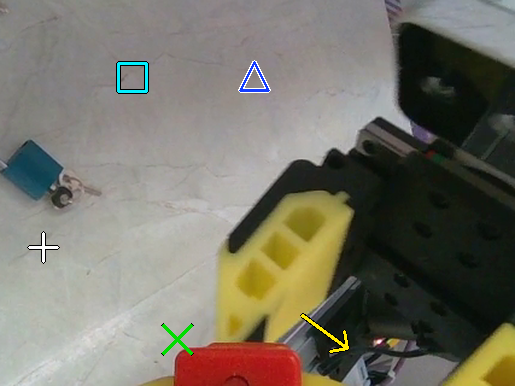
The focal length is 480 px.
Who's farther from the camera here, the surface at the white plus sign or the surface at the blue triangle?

the surface at the blue triangle

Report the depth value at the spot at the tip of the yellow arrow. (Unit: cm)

48.0 centimetres

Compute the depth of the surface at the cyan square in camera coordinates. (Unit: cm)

32.5 centimetres

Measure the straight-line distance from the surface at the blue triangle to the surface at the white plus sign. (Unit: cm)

24.1 centimetres

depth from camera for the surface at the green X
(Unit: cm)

33.3 centimetres

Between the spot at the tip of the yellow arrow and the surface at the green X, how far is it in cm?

21.7 centimetres

